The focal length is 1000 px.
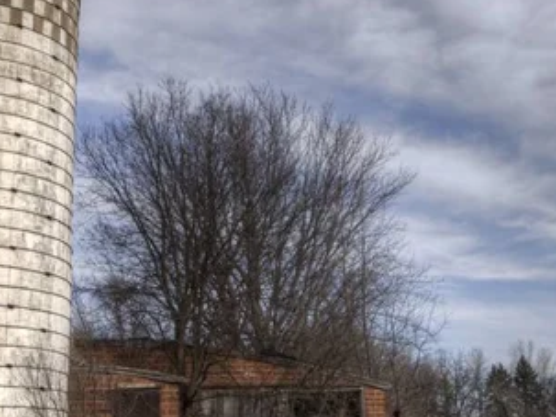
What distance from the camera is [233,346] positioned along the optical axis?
22.8 m

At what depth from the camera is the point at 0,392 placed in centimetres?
1440

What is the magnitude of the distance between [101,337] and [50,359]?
8.73 meters

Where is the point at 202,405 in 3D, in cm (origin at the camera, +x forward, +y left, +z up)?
(2055, 155, -405)

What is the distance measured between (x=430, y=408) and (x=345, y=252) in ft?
46.4

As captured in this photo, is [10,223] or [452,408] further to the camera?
[452,408]

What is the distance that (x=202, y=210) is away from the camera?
78.1 feet

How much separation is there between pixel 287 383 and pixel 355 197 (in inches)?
336

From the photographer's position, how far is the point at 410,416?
114 feet

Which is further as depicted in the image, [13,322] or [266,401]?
[266,401]

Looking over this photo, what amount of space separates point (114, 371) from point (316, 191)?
1206 centimetres

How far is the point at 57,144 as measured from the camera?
1593cm

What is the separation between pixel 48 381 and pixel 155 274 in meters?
8.70

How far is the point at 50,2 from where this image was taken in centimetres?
1622

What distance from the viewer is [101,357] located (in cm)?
1928

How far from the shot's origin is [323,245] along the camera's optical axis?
2792 cm

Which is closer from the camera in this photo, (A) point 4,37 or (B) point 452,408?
(A) point 4,37

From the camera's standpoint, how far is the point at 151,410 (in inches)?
731

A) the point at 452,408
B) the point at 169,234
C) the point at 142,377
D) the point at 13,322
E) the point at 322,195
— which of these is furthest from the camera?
the point at 452,408

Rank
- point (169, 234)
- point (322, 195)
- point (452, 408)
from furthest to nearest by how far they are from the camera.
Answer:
1. point (452, 408)
2. point (322, 195)
3. point (169, 234)

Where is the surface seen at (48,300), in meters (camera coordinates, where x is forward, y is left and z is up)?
(15.31, 3.48, -1.40)

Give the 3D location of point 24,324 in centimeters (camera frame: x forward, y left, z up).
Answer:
(1483, 372, -171)

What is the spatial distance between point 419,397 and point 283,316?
12.5 meters
